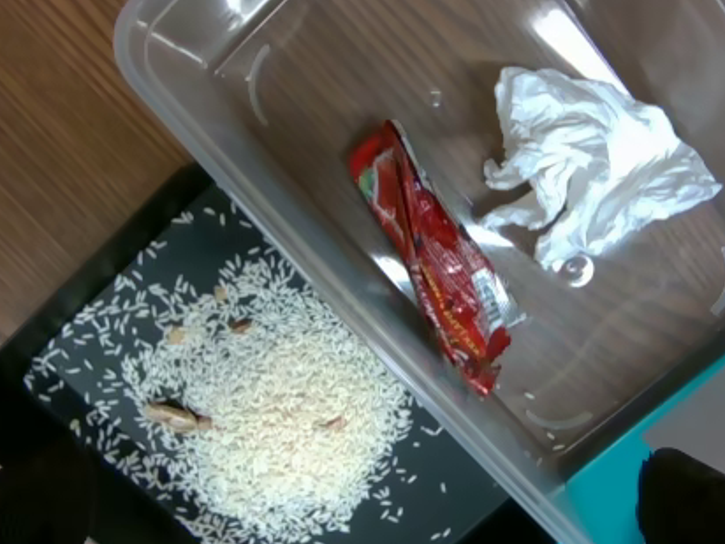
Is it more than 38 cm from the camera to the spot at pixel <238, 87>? no
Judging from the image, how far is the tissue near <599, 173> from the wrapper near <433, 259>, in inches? Straight line: 3.3 in.
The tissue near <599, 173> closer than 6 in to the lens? no
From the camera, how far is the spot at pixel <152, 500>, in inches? It's 12.9 in away.
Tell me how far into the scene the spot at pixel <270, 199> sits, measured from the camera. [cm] The camera is 21.3 cm from the spot at pixel <270, 199>.
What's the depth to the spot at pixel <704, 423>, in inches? The camera is 11.3 in from the spot at pixel <704, 423>.
